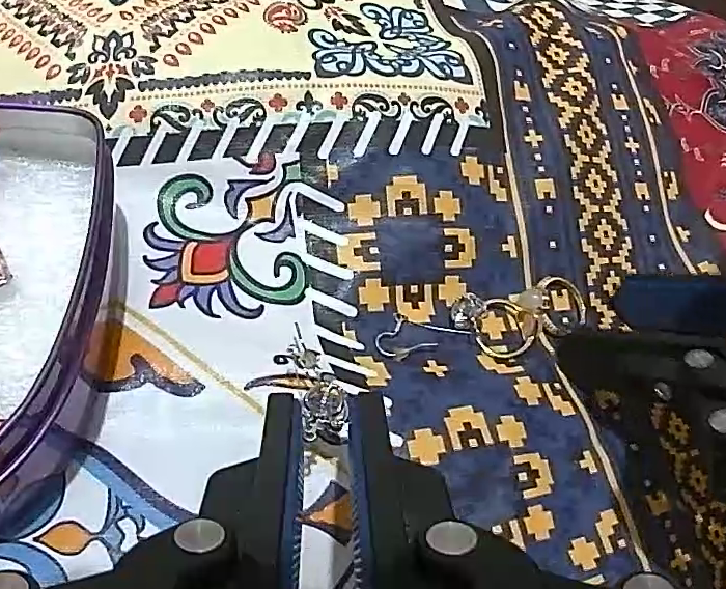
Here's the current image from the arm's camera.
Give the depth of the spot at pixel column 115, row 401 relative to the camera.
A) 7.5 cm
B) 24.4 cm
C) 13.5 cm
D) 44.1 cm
C
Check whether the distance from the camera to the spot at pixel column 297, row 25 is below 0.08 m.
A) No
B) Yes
A
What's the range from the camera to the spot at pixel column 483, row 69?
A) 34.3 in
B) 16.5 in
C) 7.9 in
C
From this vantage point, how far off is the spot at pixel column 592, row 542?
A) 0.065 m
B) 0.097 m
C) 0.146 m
C
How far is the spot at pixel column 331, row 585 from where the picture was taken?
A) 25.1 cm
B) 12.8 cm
B
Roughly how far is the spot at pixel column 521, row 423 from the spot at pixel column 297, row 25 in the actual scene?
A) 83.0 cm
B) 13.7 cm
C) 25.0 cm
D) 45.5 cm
B
